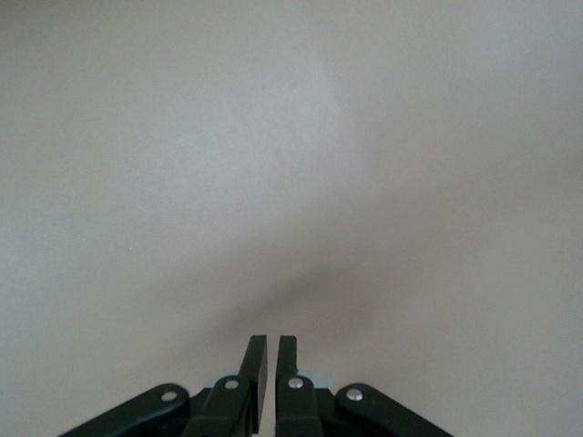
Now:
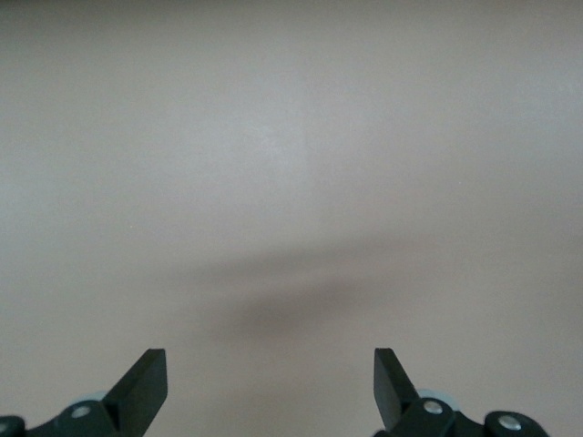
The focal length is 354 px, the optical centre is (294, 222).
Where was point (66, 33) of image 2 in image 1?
out of view
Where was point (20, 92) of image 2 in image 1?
out of view
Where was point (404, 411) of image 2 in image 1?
on the gripper
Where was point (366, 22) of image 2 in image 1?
out of view
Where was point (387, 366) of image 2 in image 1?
on the gripper
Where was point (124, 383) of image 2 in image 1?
on the gripper
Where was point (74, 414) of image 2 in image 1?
on the gripper
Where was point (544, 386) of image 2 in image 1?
out of view
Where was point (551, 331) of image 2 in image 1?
out of view
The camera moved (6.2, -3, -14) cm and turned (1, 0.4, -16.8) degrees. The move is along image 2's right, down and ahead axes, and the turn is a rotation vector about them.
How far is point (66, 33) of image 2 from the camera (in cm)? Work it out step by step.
Match in image 1: out of view, so can't triangulate
Estimated depth ~ 47.1 cm
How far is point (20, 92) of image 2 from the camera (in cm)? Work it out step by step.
Match in image 1: out of view, so can't triangulate
Estimated depth ~ 47.8 cm
